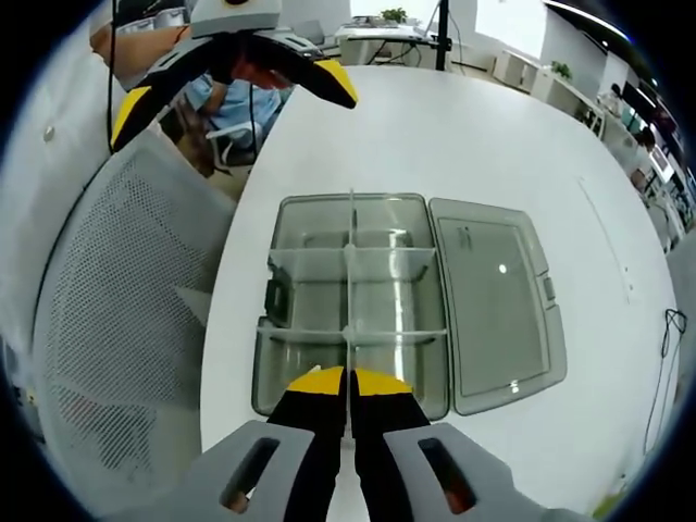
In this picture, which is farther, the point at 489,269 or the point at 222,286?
the point at 222,286

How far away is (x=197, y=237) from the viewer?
206mm

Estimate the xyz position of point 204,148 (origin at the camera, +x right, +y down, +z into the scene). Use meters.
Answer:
(-0.652, -0.537, 0.797)

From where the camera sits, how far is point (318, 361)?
0.535 ft

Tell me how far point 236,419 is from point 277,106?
1.097m

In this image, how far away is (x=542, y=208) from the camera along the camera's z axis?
0.218 m

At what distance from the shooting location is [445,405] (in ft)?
0.350

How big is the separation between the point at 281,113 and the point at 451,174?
1.071ft

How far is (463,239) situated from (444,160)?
14.8 cm

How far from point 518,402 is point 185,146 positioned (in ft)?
4.281

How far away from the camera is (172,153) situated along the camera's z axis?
6.67 inches

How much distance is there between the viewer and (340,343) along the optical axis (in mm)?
166

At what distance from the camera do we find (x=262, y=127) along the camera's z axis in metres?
0.771

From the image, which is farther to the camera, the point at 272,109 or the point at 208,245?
the point at 272,109

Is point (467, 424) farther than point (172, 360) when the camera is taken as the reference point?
No

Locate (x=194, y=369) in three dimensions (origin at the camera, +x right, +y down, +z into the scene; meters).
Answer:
(-0.150, 0.100, 0.171)

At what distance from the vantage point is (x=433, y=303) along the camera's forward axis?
0.496ft
